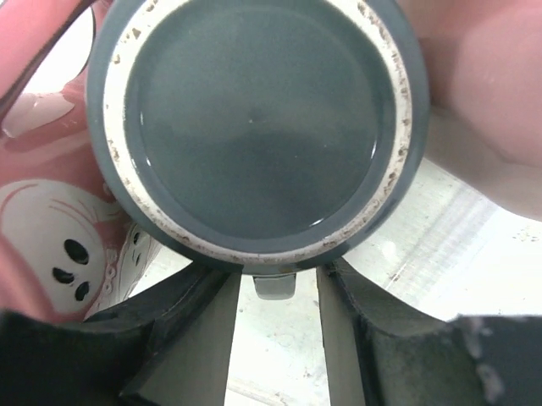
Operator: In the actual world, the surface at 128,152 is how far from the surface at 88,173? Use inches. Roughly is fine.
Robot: 1 in.
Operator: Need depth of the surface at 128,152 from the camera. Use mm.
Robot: 85 mm.
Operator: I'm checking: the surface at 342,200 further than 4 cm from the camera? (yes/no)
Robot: Yes.
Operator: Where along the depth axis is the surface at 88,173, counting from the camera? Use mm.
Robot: 103 mm.
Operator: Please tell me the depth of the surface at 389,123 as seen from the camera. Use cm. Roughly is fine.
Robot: 8 cm.
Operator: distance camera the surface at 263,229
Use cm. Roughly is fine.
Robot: 9 cm.
